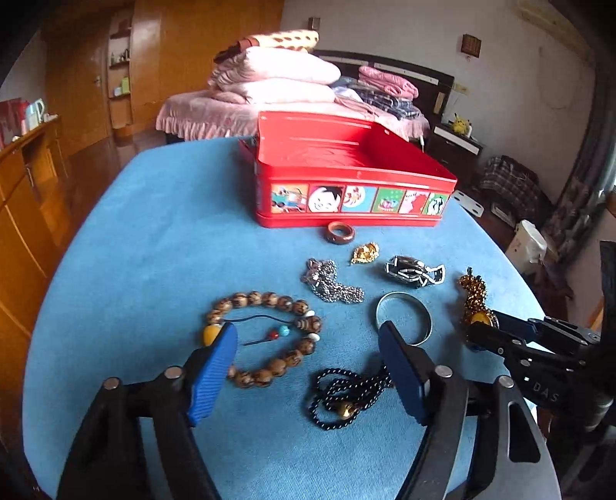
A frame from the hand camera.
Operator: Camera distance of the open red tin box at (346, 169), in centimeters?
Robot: 19.1
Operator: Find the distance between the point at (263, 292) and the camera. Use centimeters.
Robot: 17.3
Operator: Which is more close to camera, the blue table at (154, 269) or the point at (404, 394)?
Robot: point at (404, 394)
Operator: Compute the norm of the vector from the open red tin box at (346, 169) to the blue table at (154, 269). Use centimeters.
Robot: 18.7
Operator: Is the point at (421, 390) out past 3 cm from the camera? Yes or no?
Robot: yes
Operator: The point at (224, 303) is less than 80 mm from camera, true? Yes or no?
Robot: no
